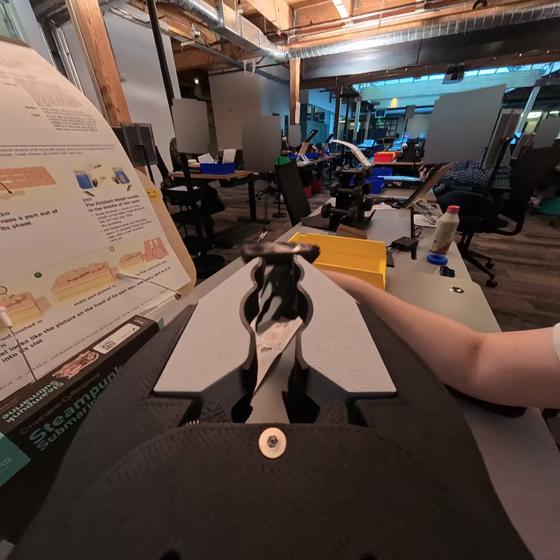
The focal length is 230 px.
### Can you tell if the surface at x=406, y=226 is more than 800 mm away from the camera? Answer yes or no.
yes

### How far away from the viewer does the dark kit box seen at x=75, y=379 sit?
about 227 mm

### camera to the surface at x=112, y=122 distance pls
about 2356 mm

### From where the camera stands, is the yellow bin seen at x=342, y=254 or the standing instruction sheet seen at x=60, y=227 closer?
the standing instruction sheet

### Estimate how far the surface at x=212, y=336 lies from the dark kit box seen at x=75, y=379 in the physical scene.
about 239 mm

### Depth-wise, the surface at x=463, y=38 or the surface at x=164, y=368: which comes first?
the surface at x=164, y=368

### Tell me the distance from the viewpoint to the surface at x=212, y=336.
about 81 mm

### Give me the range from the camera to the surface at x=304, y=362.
about 72 mm

